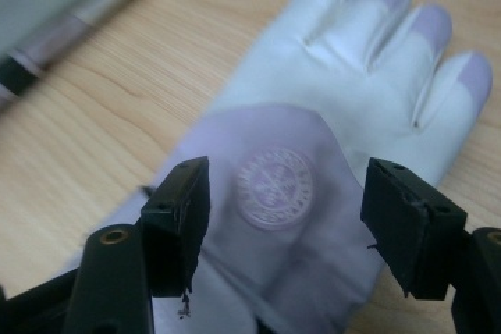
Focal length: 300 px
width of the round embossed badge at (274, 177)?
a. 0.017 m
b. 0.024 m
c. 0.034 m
c

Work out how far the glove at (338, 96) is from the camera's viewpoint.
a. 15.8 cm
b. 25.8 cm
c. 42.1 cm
a

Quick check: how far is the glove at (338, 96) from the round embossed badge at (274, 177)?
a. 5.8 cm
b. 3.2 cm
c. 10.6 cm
a

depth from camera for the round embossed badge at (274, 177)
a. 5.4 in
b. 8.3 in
a

